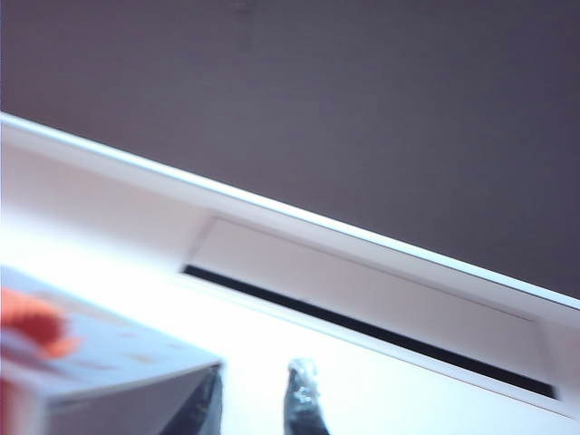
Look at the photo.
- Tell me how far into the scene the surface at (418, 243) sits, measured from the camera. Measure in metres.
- 0.470 m
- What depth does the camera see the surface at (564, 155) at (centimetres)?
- 37.4 cm
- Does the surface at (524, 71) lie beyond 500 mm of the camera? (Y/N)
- N
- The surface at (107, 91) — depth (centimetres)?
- 43.9 cm
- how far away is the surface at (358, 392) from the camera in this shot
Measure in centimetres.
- 34.2 cm
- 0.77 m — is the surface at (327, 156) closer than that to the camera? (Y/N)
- Y
